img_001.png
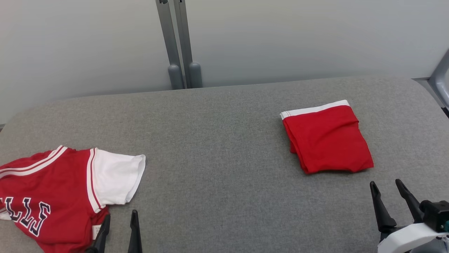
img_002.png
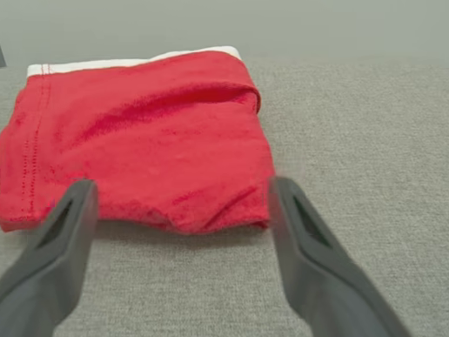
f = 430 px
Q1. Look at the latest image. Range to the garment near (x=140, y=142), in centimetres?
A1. ~25.4 cm

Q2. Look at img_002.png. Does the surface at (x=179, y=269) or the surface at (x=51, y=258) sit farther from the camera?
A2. the surface at (x=179, y=269)

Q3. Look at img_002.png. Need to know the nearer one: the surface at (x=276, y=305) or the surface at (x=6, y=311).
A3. the surface at (x=6, y=311)

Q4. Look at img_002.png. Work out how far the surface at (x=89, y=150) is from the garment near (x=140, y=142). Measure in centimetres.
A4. ~3.1 cm

